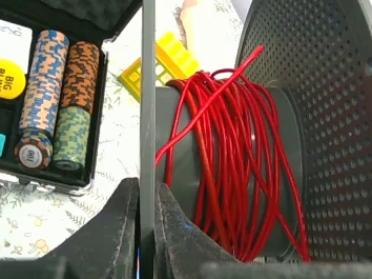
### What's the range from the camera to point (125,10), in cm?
about 52.2 cm

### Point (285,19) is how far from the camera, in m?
about 0.187 m

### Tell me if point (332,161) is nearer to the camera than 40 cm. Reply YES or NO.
YES

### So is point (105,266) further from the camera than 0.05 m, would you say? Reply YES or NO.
YES

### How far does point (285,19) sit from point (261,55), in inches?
about 1.0 in

